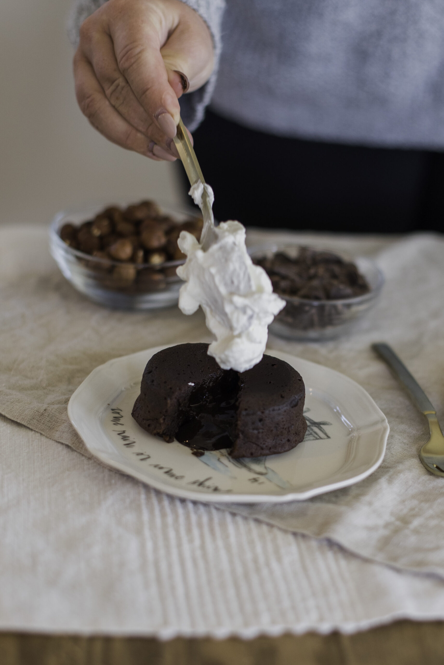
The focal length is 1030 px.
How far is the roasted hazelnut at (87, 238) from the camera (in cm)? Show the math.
Edges: (82, 224), (97, 250)
Physical span ~ 2.2 cm
Span in pixels = sqrt((97 - 82)**2 + (250 - 224)**2) = 30 px
Distance = focal length * physical span / span in pixels = 1030 * 2.2 / 30 = 75.5 cm
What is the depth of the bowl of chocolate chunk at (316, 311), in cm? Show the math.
Edges: (254, 263), (374, 264)
Physical span ~ 8.7 cm
Span in pixels = sqrt((374 - 254)**2 + (264 - 263)**2) = 120 px
Distance = focal length * physical span / span in pixels = 1030 * 8.7 / 120 = 74.7 cm
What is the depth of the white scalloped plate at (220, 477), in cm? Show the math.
Edges: (69, 419), (388, 435)
Physical span ~ 18.5 cm
Span in pixels = sqrt((388 - 69)**2 + (435 - 419)**2) = 319 px
Distance = focal length * physical span / span in pixels = 1030 * 18.5 / 319 = 59.7 cm
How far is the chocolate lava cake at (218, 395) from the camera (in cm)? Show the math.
Edges: (140, 385), (306, 424)
Physical span ~ 10.1 cm
Span in pixels = sqrt((306 - 140)**2 + (424 - 385)**2) = 171 px
Distance = focal length * physical span / span in pixels = 1030 * 10.1 / 171 = 60.8 cm
